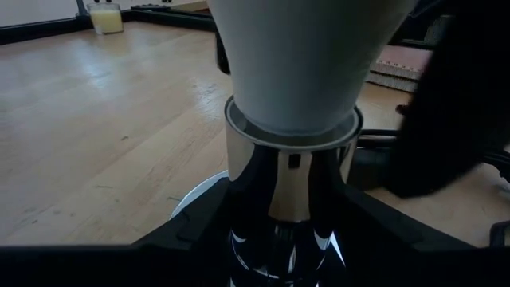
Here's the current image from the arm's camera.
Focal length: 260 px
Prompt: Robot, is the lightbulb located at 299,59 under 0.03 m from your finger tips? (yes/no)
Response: no

